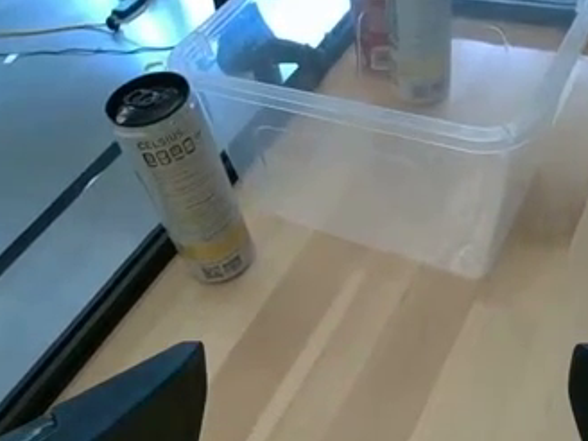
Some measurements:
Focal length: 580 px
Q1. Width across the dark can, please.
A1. It measures about 52 millimetres.

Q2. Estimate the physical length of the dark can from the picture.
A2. It's about 160 millimetres long.

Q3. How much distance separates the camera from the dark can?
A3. 374 millimetres.

